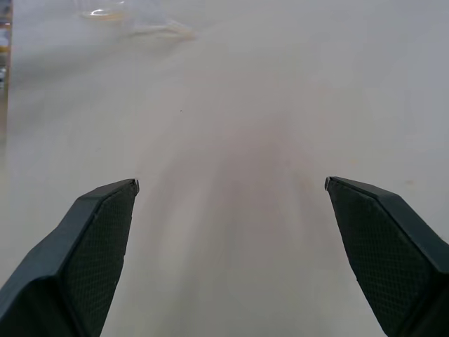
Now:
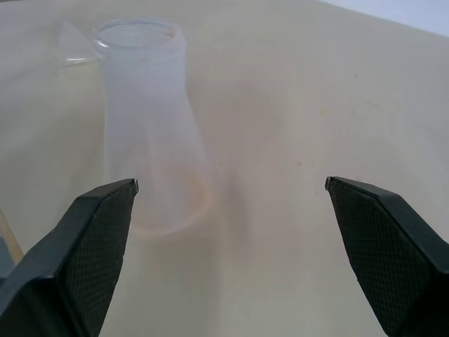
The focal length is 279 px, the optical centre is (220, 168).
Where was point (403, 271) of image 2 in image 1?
on the gripper
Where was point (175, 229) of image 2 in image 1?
[188, 240]
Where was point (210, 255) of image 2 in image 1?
[228, 295]
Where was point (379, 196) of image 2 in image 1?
on the gripper
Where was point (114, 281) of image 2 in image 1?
on the gripper
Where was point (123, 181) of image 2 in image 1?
on the gripper
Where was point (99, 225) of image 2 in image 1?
on the gripper
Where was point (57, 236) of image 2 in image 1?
on the gripper
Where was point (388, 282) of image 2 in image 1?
on the gripper
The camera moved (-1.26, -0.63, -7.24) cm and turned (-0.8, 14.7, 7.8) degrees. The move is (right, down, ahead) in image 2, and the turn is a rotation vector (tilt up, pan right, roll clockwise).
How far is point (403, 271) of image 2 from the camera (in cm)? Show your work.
In image 1: it moves with the camera, so can't triangulate
Estimated depth ≈ 6.2 cm
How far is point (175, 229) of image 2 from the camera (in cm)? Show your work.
In image 1: (188, 240)
Lens distortion: small
Corrected for the turn = (188, 240) rotated by (0.8, -14.7, -7.8) degrees = (123, 249)
Shift in x = 123 - 175 = -52 px
Pixels from centre = 123 - 220 = -97 px
Depth = (focal length × move right - pixels from centre × move ahead) / shift = (279 × (-1.26) - (-97) × (-7.24)) / (-52) = (-351.54 - 702.28) / (-52) = -1053.82 / (-52) = 20.3 cm
